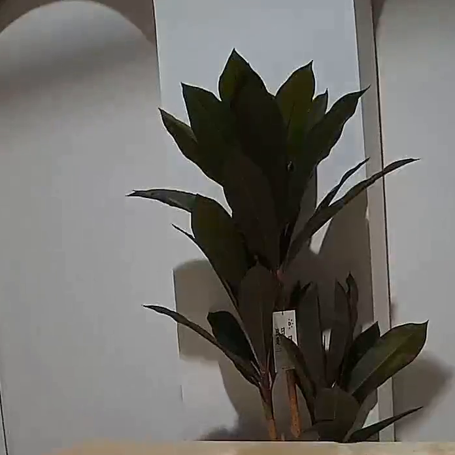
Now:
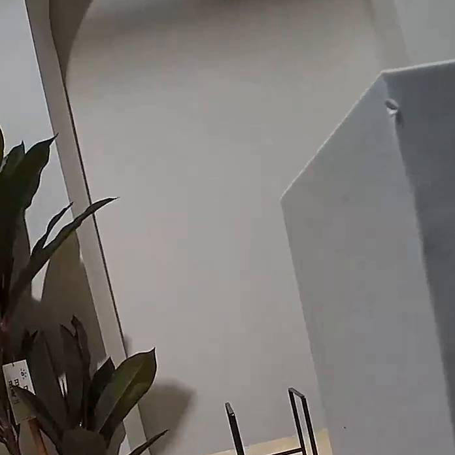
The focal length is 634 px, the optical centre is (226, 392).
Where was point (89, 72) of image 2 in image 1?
[402, 25]
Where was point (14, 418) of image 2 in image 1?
[273, 365]
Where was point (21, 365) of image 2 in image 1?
[290, 315]
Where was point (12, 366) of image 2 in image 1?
[281, 314]
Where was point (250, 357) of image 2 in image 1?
out of view
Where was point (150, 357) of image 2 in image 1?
[420, 330]
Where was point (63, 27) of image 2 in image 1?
out of view
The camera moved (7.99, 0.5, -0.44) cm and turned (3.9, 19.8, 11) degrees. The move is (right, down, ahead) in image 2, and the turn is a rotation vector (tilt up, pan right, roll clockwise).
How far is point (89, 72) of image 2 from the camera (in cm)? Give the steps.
Same point in image 1: (402, 25)
Lens distortion: too large to triangulate
Estimated depth ≈ 154.4 cm
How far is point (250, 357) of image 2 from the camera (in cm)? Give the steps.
Same point in image 1: out of view, so can't triangulate
Estimated depth ≈ 161.6 cm
